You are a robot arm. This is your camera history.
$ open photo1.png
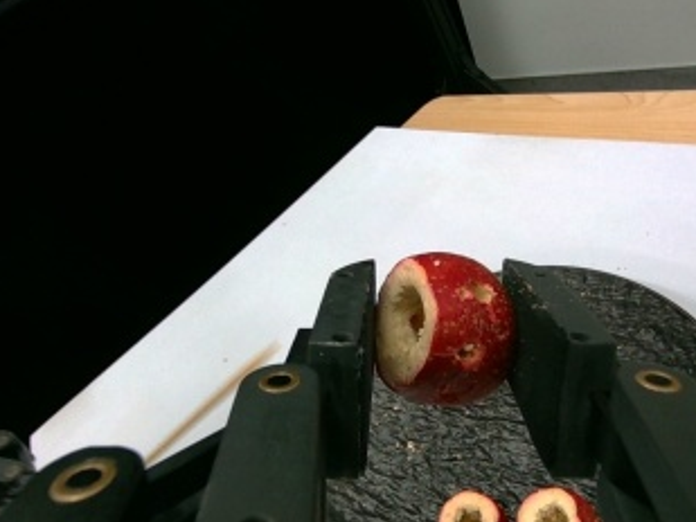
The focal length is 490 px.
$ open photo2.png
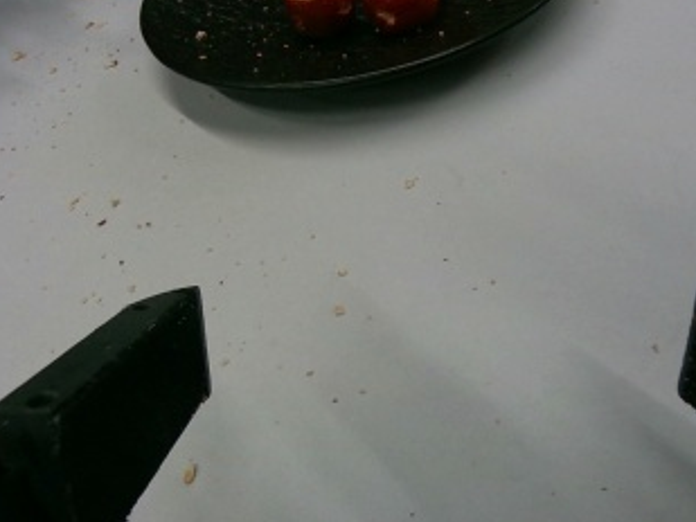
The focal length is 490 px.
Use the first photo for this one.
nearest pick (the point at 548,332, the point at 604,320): point at 548,332
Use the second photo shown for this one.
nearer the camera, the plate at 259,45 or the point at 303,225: point at 303,225
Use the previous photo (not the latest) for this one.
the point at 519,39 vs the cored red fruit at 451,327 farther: point at 519,39
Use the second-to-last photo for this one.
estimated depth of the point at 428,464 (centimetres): 24.3
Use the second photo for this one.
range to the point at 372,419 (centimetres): 12.1
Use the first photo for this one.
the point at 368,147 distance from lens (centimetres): 57.1
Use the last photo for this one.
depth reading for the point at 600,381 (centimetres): 11.2
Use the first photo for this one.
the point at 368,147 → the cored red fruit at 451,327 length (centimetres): 50.8
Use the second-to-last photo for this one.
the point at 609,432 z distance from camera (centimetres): 6.4
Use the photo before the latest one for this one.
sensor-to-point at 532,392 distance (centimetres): 8.1
